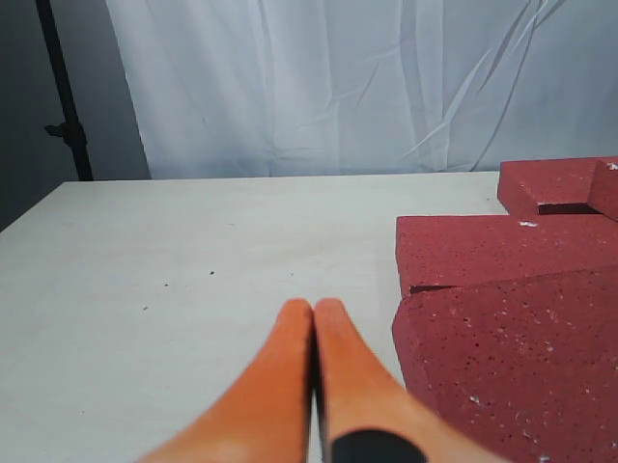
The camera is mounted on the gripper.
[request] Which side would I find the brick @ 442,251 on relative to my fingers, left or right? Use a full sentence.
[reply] With respect to the fingers, the brick @ 442,251 is located on the right.
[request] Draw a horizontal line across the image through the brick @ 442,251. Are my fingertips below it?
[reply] Yes.
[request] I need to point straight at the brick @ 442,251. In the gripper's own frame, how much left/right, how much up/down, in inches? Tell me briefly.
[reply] You'd move 5 in to the right and 4 in down.
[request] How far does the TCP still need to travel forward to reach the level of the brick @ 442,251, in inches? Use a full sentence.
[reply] For the fingertips to be even with the brick @ 442,251, the arm must advance 11 in.
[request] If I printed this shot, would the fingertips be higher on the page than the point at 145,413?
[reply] Yes.
